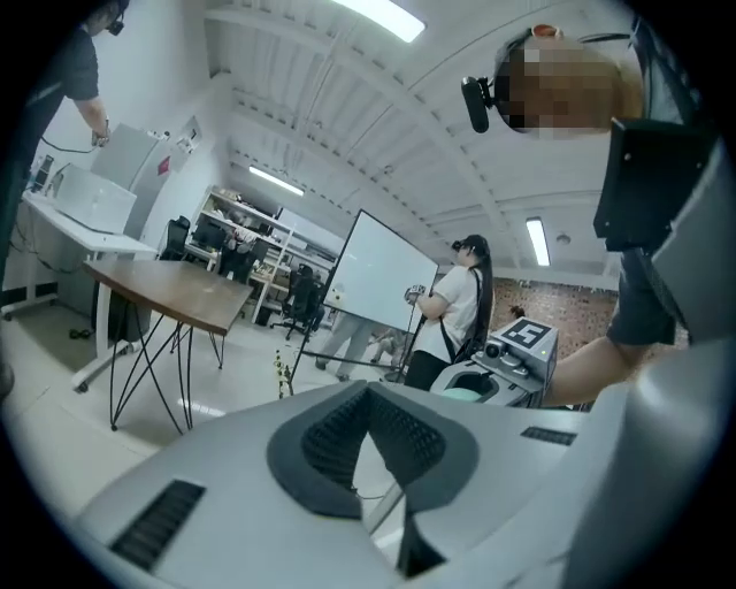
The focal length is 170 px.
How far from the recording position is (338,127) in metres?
2.705

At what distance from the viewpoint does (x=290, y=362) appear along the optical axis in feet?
9.029

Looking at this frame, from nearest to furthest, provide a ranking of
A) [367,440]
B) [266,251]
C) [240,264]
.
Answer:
[367,440] → [240,264] → [266,251]

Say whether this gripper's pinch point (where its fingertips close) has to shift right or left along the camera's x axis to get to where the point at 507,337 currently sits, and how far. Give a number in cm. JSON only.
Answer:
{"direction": "right", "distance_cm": 26.8}

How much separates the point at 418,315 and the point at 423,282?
592mm

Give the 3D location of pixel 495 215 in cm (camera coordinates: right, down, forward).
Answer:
(274.0, -156.6, 319.9)

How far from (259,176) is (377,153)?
453.2 centimetres

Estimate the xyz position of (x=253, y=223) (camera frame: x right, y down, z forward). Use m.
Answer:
(-4.028, -2.162, 5.121)

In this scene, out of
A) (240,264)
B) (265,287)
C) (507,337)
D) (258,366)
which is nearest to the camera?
(507,337)

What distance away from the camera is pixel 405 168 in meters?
3.343

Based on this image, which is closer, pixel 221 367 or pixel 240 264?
pixel 221 367

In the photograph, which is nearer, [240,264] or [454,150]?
[454,150]

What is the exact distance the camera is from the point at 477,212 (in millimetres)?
3665

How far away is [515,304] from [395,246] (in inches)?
173.69

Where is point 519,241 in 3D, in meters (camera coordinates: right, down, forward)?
(4.122, -1.267, 3.881)

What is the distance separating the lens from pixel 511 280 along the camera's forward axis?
4.575m

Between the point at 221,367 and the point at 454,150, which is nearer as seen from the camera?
the point at 221,367

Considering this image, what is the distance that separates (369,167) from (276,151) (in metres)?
2.811

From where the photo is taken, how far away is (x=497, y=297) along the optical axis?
4763 millimetres

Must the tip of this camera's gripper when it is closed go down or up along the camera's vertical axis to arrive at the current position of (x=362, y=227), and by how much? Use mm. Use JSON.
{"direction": "up", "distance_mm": 841}

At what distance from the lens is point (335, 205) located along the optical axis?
6.184 metres

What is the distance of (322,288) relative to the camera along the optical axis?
454.9 centimetres

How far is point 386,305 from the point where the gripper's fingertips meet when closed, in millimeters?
2486

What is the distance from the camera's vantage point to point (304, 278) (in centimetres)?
387.6

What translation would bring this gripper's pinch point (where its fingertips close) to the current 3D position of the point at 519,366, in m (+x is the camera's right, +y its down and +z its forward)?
(0.258, 0.090, 0.129)

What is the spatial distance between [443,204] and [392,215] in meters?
1.943

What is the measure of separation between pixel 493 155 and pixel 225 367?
17.012ft
